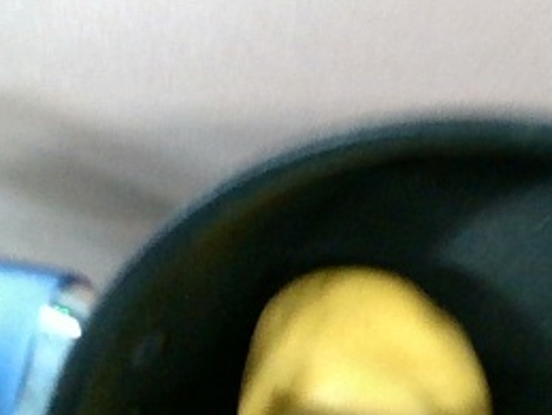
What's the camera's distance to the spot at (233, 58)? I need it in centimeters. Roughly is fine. 23 cm
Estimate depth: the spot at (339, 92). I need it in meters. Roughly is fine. 0.21 m
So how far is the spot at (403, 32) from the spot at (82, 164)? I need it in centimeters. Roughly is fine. 10 cm
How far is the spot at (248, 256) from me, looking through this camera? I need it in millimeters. 187 mm
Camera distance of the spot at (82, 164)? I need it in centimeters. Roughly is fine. 25 cm
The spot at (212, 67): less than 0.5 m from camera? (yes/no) Yes
